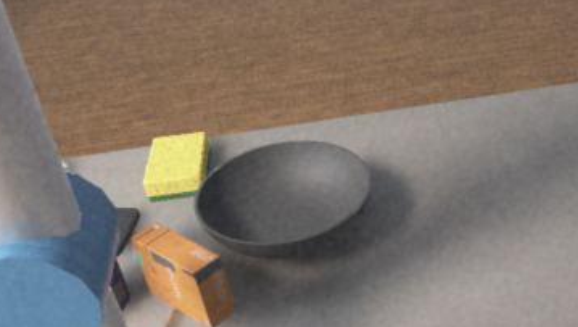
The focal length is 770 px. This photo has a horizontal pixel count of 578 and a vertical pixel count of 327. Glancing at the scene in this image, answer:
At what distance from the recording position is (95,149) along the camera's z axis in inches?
106.64

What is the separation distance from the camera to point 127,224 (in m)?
0.818

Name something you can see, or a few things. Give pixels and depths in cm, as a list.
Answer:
- box [184, 274]: 65.5 cm
- sponge [177, 166]: 86.3 cm

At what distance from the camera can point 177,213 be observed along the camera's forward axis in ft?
2.740

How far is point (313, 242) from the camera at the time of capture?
0.687 meters

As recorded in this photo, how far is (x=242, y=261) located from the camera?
74.9 centimetres

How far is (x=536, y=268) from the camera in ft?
2.192

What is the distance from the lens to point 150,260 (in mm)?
691
